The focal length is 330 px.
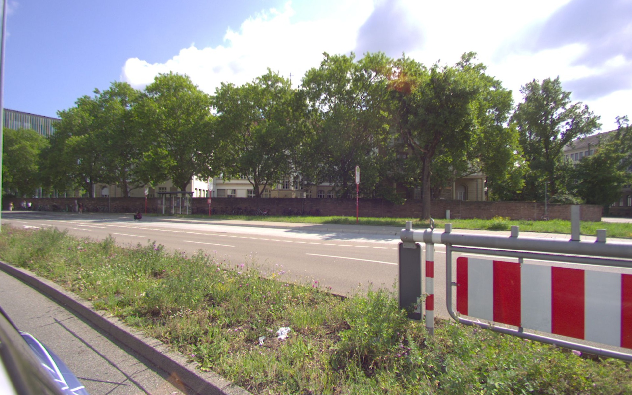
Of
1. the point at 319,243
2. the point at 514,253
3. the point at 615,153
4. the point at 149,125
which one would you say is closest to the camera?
the point at 514,253

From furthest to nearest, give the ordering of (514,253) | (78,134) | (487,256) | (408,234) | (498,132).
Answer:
(78,134), (498,132), (408,234), (514,253), (487,256)

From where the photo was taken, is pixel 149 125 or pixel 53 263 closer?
pixel 53 263

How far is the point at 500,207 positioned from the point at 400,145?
46.2ft

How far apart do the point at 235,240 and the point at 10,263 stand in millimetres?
7368

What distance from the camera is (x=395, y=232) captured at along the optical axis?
51.3ft

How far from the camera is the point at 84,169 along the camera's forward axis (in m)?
44.0

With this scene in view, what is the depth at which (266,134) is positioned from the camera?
34581 millimetres

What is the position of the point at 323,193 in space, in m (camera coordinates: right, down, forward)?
(2.94, -0.78, 78.07)

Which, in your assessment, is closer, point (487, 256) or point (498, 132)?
point (487, 256)

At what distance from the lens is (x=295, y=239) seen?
1432cm

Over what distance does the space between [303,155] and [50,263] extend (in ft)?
95.4

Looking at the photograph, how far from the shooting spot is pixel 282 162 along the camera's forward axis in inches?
1413

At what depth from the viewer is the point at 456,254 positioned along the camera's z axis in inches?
351

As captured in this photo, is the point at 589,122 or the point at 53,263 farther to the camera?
the point at 589,122

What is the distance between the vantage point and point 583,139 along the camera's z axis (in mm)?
52551

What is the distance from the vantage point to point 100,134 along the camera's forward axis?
4071 centimetres

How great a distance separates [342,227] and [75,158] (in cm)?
4191

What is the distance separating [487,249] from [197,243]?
9.75m

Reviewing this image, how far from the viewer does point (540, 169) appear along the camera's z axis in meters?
53.2

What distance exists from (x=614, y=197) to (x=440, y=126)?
42.1 meters

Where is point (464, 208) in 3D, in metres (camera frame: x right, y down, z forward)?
(18.13, 1.45, 38.88)

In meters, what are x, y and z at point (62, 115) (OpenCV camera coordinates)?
(-31.13, -9.81, 41.15)
